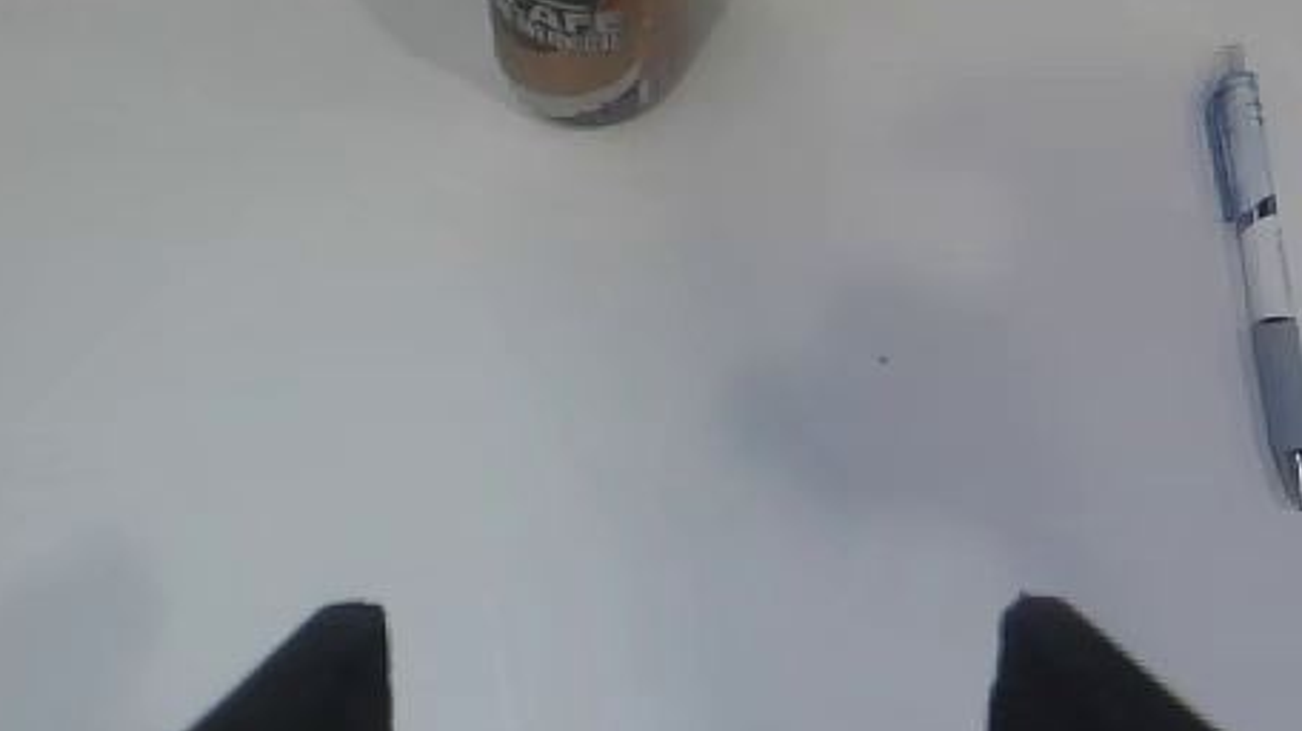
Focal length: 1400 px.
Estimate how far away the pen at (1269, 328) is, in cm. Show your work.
Actual size ≈ 14.5 cm
Edges: (1225, 60), (1299, 508)
Size in the image = √((1299 − 1225)² + (508 − 60)²) = 454 px
Distance from the camera = focal length × actual size ÷ size in the image = 1400 × 14.5 ÷ 454 = 44.7 cm
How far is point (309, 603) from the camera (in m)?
0.375
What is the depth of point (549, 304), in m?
0.410
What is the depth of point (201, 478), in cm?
38.6
